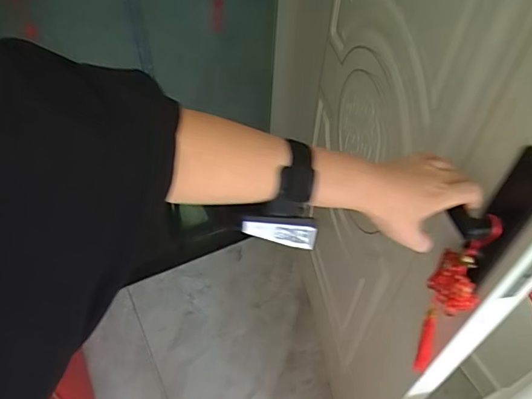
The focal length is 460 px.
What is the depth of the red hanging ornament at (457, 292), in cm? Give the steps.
Opposite edges: (497, 217), (415, 370)
Actual size ≈ 21.1 cm
Size in pixels = sqrt((497 - 415)^2 + (370 - 217)^2) = 174 px
Depth = focal length * actual size / size in pixels = 460 * 21.1 / 174 = 55.8 cm
